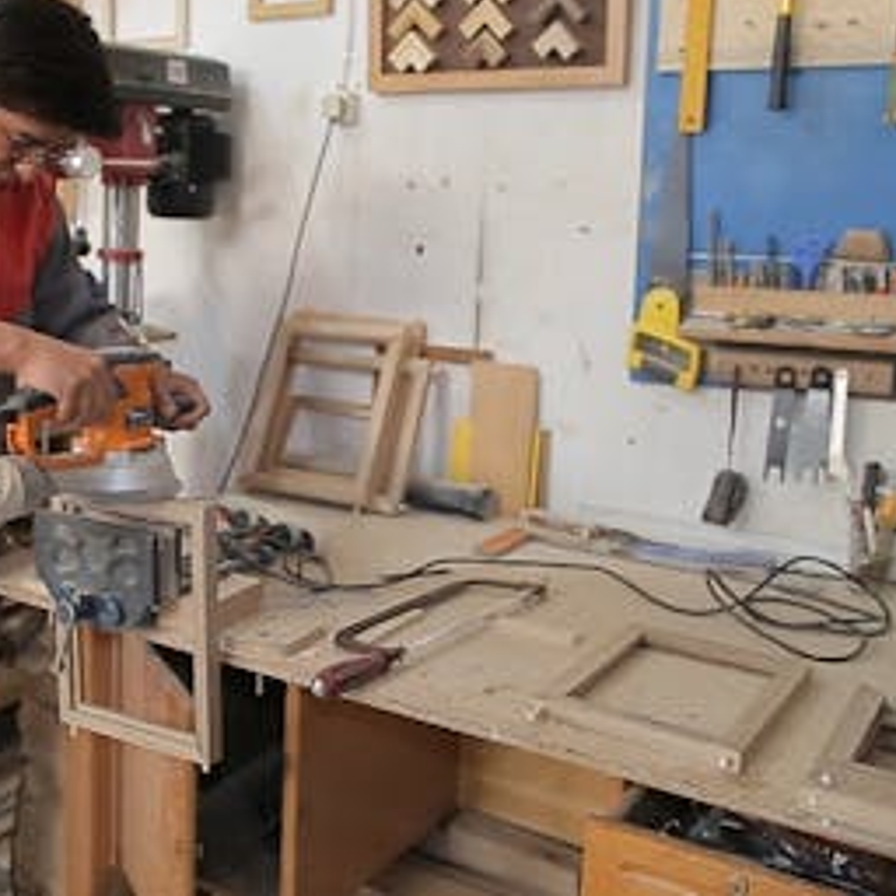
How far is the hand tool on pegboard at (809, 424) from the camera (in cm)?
182.4
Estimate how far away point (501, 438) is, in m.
2.129
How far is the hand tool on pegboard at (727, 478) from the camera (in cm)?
191.4
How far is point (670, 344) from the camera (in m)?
1.928
